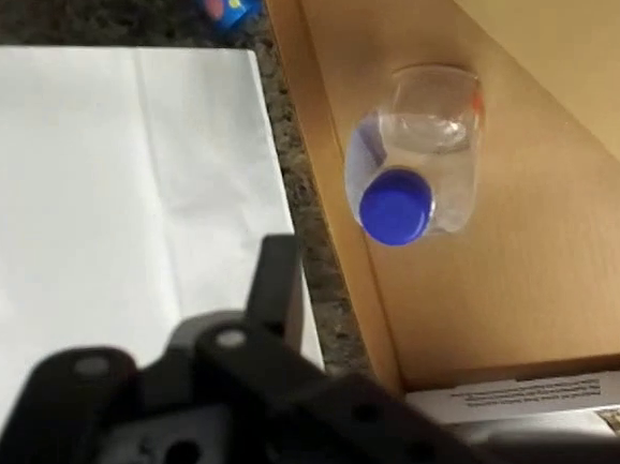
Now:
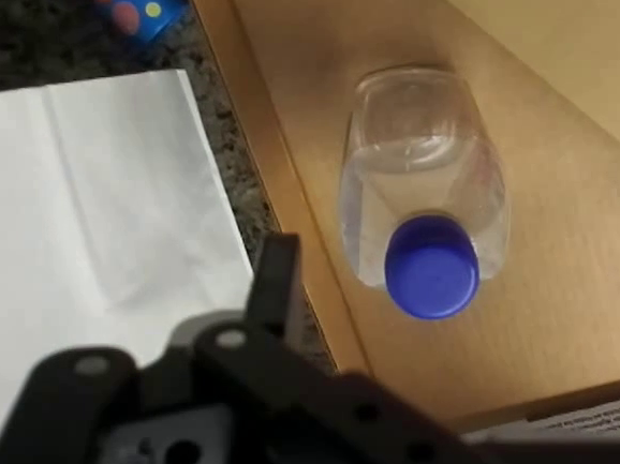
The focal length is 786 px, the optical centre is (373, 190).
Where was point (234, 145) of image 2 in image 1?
[291, 116]
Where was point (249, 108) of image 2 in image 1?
[302, 86]
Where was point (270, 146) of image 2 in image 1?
[321, 122]
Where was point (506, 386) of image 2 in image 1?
[500, 347]
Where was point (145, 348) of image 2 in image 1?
[188, 246]
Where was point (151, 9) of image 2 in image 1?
[233, 1]
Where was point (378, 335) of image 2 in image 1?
[395, 290]
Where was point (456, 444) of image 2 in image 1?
on the gripper
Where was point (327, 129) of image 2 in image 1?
[366, 110]
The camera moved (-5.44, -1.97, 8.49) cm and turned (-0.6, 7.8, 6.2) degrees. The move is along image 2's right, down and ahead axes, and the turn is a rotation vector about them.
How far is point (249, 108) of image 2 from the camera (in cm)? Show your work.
Same point in image 1: (302, 86)
Lens distortion: small
Corrected for the turn = (302, 86) rotated by (0.6, -7.8, -6.2) degrees = (180, 89)
Parallax in x = 180 - 249 = -69 px
Pixels from centre = 180 - 373 = -193 px
Depth = (focal length * move right - pixels from centre * move ahead) / parallax = (786 * (-5.44) - (-193) * 8.49) / (-69) = (-4275.84 - (-1638.57)) / (-69) = -2637.27 / (-69) = 38.2 cm
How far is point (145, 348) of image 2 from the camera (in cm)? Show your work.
Same point in image 1: (188, 246)
Lens distortion: small
Corrected for the turn = (188, 246) rotated by (0.6, -7.8, -6.2) degrees = (78, 266)
Parallax in y = 266 - 348 = -82 px
Pixels from centre = 266 - 190 = 76 px
Depth = (focal length * move down - pixels from centre * move ahead) / parallax = (786 * (-1.97) - 76 * 8.49) / (-82) = (-1548.42 - 645.24) / (-82) = -2193.66 / (-82) = 26.8 cm
